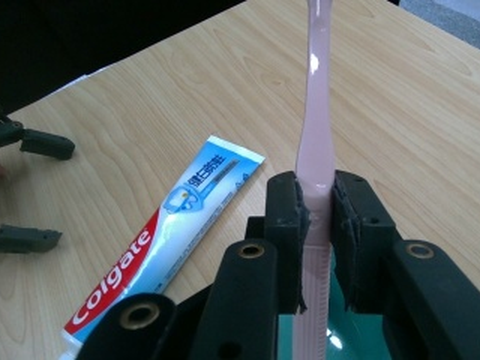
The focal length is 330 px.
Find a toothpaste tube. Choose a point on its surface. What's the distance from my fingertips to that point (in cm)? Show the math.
Where the fingertips would meet: pixel (311, 198), depth ≈ 11.2 cm
Toothpaste tube: pixel (224, 165), depth ≈ 28.7 cm
Ahead = object depth − fingertip depth = 28.7 − 11.2 = 17.5 cm
Right of the fingertips ≈ -6.3 cm
Down from the fingertips ≈ -1.9 cm
Total distance = √(ahead² + right² + down²) = √(17.5² + (-6.3)² + (-1.9)²) = 18.7 cm
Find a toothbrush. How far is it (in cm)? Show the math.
Position in the image: (315, 158)
Opposite edges: (297, 179), (333, 180)
Span in the image = √((333 − 297)² + (180 − 179)²) = 36 px
Real span ≈ 1.1 cm
Distance from the camera = focal length × real span ÷ span in the image = 330 × 1.1 ÷ 36 = 10.1 cm
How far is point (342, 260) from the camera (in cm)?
8.5
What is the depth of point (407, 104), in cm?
32.6
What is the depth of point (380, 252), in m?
0.075
